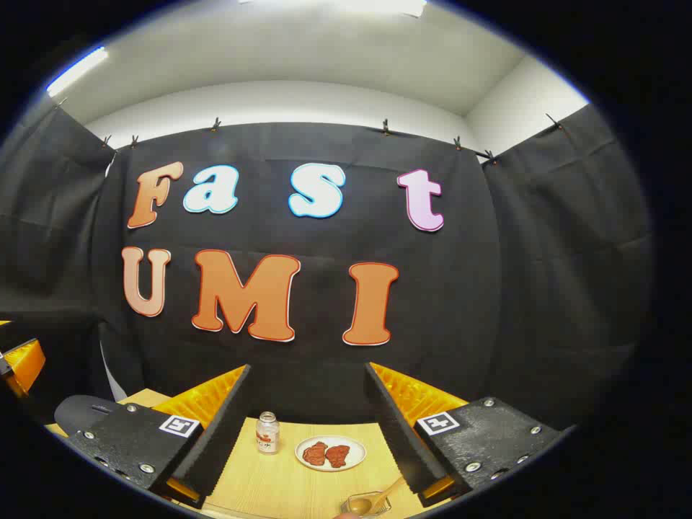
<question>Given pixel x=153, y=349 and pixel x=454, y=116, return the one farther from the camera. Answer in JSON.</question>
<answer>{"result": "pixel x=454, y=116"}</answer>
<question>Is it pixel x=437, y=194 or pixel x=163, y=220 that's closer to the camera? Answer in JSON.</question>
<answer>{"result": "pixel x=163, y=220"}</answer>
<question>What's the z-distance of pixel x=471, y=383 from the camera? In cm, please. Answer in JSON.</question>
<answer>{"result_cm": 73.1}</answer>
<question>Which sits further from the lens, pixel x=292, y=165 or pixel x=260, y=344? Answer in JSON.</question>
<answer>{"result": "pixel x=292, y=165"}</answer>
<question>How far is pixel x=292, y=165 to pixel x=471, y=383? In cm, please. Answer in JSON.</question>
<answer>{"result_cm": 121.7}</answer>
